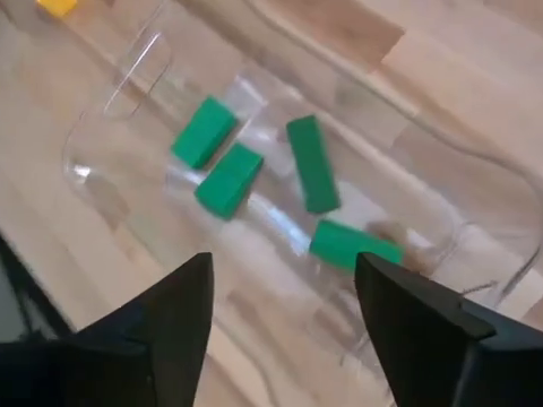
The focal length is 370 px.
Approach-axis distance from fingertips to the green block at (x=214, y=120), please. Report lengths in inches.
9.0 inches
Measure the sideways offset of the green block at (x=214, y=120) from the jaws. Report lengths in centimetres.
left by 4.7 centimetres
